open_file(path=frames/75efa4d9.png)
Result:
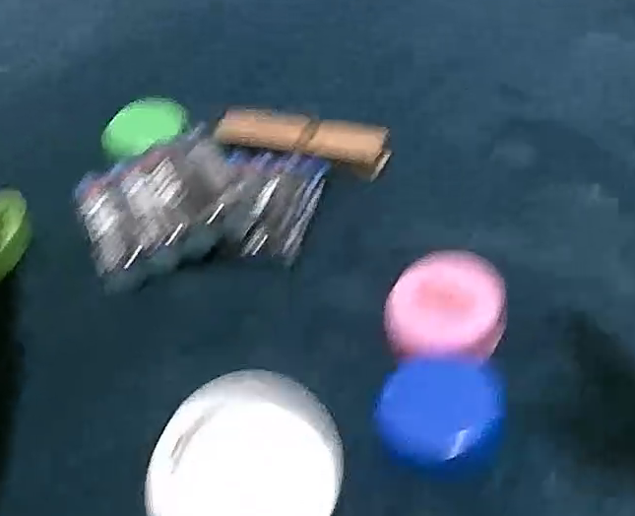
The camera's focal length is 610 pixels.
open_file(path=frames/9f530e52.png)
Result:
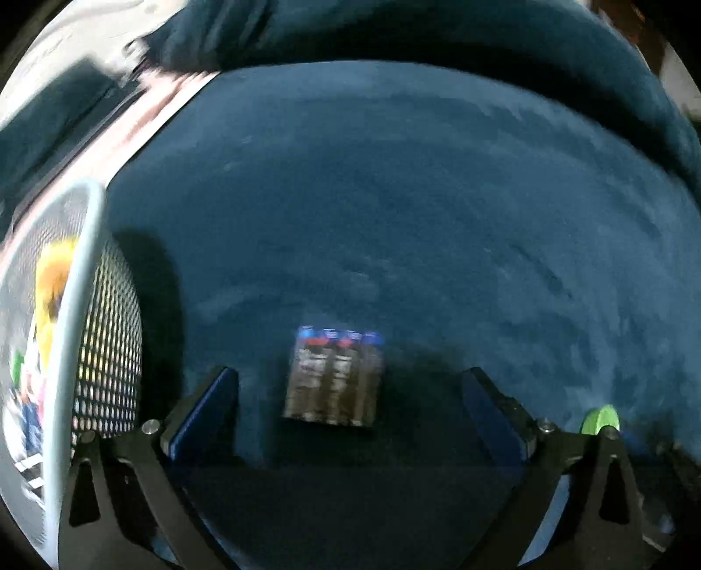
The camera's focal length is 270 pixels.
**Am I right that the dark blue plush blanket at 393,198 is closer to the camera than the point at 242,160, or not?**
Yes.

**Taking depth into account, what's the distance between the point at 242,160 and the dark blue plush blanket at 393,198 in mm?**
129

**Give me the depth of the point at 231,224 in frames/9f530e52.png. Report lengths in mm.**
151

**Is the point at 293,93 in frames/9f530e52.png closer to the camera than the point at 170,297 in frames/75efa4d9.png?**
No.

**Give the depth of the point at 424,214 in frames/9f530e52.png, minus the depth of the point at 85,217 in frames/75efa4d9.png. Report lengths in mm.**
-58

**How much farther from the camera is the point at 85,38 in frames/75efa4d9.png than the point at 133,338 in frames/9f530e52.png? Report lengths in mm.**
196

